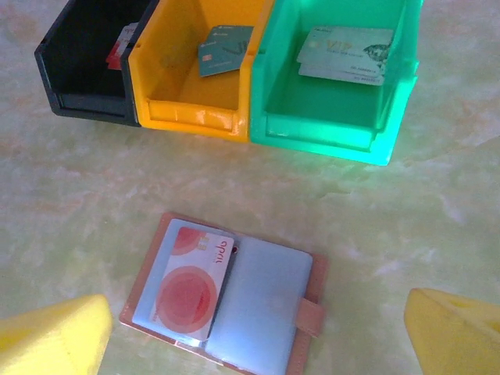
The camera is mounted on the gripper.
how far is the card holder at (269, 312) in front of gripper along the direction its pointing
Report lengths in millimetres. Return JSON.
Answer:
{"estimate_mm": 102}
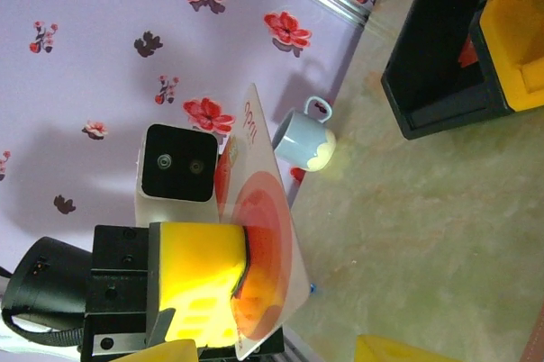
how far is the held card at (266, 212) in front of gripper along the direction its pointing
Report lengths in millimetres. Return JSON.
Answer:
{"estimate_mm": 30}
